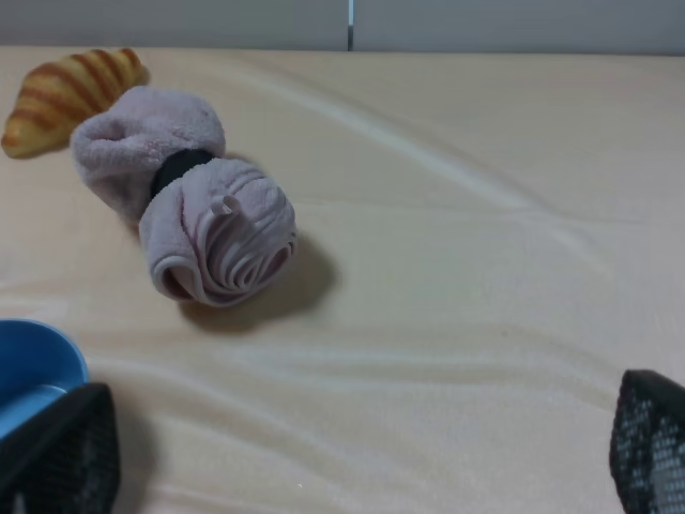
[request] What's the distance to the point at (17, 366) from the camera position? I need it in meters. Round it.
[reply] Roughly 0.40 m from the viewpoint.
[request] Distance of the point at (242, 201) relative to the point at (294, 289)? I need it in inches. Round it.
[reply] The distance is about 3 in.
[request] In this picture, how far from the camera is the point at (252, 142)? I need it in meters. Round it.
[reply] The point at (252, 142) sits about 0.57 m away.
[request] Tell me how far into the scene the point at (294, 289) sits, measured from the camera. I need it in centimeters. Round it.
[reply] Close to 47 cm.
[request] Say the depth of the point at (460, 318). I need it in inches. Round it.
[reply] Roughly 18 in from the viewpoint.
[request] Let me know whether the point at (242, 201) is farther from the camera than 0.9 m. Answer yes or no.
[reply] no
